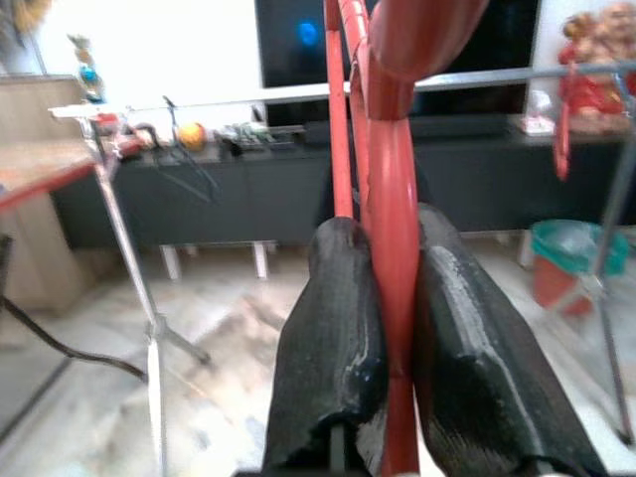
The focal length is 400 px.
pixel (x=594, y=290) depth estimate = 0.993 metres
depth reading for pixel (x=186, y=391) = 1.167 metres
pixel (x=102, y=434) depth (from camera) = 1.041 metres
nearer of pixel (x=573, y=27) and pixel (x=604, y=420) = Pixel (x=604, y=420)
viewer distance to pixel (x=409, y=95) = 0.068 metres
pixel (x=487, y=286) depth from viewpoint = 0.064 metres
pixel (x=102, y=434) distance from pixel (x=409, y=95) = 1.270 metres
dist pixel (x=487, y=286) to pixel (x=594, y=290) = 1.147 metres
